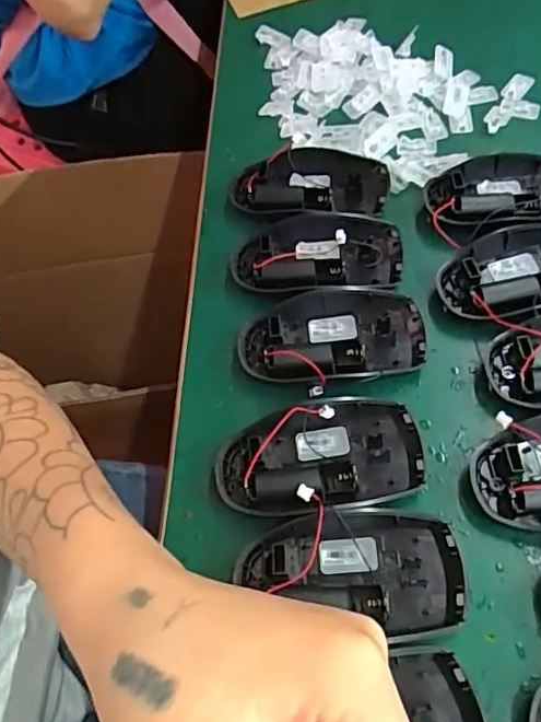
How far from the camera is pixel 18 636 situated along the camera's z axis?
352 millimetres

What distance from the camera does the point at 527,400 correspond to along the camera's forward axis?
310mm

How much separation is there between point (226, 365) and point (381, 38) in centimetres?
32.5

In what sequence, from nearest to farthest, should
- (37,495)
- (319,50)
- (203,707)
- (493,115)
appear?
(203,707), (37,495), (493,115), (319,50)

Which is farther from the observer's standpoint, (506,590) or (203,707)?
(506,590)

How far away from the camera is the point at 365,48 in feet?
1.643

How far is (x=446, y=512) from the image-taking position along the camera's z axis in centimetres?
29.7

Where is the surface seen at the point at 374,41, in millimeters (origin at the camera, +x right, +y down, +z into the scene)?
(86, -258, 503)

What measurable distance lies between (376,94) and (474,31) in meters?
0.138

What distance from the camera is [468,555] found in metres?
0.285

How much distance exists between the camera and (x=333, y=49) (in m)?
0.503

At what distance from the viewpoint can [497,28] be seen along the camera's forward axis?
52.8 cm

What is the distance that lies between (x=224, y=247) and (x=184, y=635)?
28.6cm

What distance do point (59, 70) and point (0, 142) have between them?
22.9 cm

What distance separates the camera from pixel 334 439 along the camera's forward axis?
1.061ft

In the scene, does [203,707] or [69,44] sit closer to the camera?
[203,707]

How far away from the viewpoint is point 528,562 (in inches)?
11.13

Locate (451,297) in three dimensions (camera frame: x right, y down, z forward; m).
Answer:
(0.109, -0.037, 0.359)

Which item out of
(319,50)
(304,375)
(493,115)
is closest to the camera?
(304,375)

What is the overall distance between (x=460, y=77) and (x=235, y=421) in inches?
12.82

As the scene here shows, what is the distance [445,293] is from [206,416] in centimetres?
16.0

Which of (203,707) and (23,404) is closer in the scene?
(203,707)

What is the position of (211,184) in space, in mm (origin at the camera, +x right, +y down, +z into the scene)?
(-41, -126, 448)
